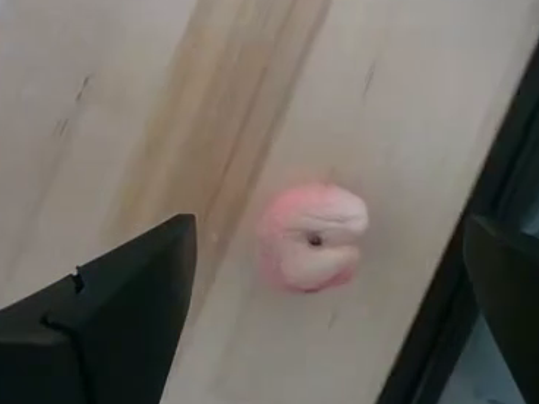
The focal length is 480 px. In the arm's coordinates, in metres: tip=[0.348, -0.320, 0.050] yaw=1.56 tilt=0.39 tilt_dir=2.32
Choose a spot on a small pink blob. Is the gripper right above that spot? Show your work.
Small pink blob: at (315, 236)
Where the gripper would land: (275, 197)
Gap right in the picture ≈ 0.014 m
Gap up in the picture ≈ -0.014 m
Picture right, in the arm's axes = (cos(yaw), sin(yaw)) = (cos(1.56), sin(1.56)) = (0.011, 1.000)
Picture up, in the arm's axes = (-sin(yaw), cos(yaw)) = (-1.000, 0.011)
Move = gap right × picture right + gap up × picture up = 0.014 × (0.011, 1.000) + (-0.014) × (-1.000, 0.011) = (0.014, 0.014) m
Target = tip + move = (0.348, -0.320) + (0.014, 0.014) = (0.362, -0.306) m
Length of the move = √(0.014² + 0.014²) = 0.01980 m
Lined up (within 0.02 m)? 0.01980 < 0.02, so yes
